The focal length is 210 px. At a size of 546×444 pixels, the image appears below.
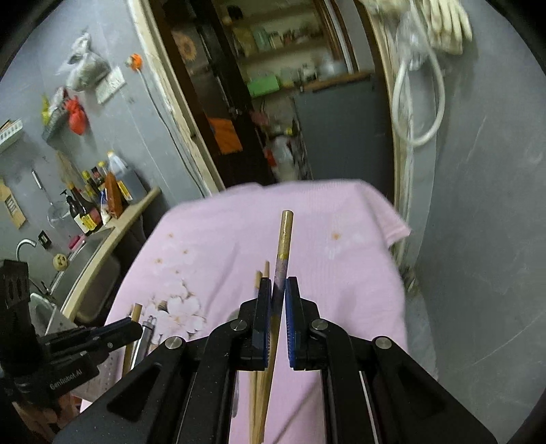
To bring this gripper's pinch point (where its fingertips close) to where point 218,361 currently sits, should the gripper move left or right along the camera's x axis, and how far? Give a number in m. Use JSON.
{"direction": "left", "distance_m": 0.020}

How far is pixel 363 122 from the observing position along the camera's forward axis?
84.5cm

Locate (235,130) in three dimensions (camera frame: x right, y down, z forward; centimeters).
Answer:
(-27.6, -70.5, 135.5)

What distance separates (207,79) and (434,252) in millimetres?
1643

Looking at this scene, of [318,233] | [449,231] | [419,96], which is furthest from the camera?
[449,231]

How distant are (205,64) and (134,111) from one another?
0.845 metres

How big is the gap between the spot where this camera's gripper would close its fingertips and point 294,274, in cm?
14.0

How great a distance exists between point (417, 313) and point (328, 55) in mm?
1890

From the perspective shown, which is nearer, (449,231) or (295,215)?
(295,215)

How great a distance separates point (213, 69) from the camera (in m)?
1.067

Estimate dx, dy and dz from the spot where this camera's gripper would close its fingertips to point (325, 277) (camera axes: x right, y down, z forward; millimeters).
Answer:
(61, 21, 118)

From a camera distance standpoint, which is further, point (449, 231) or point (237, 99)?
point (237, 99)

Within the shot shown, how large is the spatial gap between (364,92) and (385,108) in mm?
289

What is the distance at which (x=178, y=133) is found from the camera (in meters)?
0.624

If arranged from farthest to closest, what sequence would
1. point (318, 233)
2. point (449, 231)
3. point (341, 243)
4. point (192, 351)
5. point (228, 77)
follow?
point (228, 77), point (449, 231), point (318, 233), point (341, 243), point (192, 351)

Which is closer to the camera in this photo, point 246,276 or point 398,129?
point 246,276

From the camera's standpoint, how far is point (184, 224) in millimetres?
423

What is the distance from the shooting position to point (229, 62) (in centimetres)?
114.3

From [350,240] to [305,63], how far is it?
1.835 m

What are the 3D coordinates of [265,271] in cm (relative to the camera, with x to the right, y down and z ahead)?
(-1.2, 5.6, 28.3)

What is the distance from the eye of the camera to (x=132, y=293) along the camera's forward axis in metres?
0.325

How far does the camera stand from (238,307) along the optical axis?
0.822 ft

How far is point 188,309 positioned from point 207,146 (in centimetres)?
63.6

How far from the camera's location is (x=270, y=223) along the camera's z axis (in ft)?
1.160

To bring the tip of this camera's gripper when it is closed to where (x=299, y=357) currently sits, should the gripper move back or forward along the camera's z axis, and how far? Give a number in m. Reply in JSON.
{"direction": "back", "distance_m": 0.063}

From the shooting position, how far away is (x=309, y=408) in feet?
0.454

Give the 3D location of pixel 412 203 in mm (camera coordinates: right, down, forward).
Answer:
(538, -107, 688)
